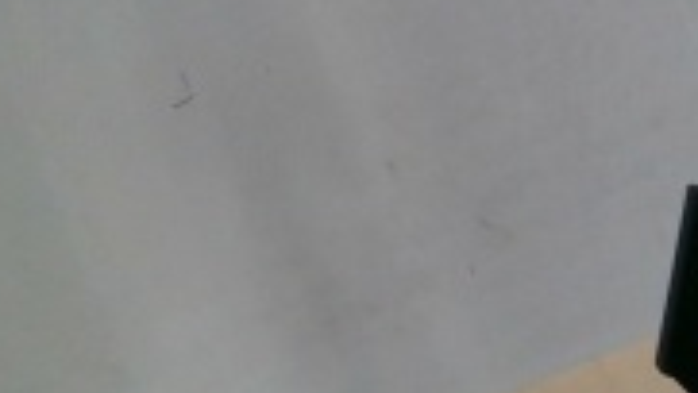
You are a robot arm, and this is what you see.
Prompt: Distance between the white sheet near <333, 5> and the spot at pixel <429, 329> please
Tell me briefly.
Response: Estimated: 85 mm.

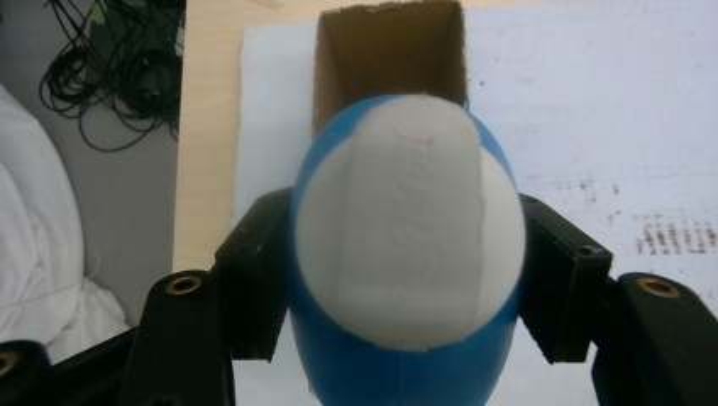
Prompt: Distance between the spot at pixel <400, 281> and the spot at pixel <378, 325> please
Tell me briefly.
Response: Estimated: 8 mm.

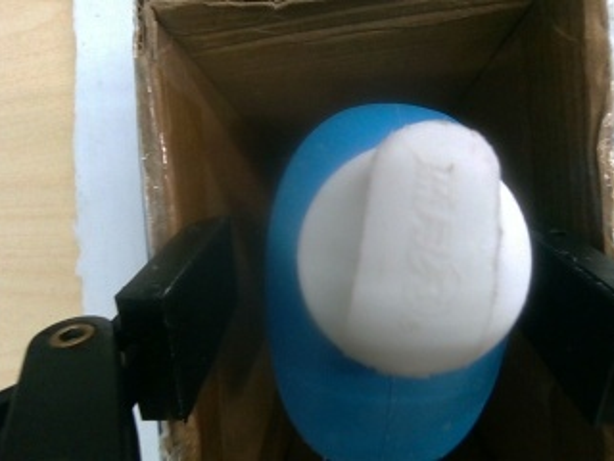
Prompt: Distance between the spot at pixel <185, 212> and the blue-and-white ball near <401, 289> please
Tell me briefly.
Response: Estimated: 58 mm.

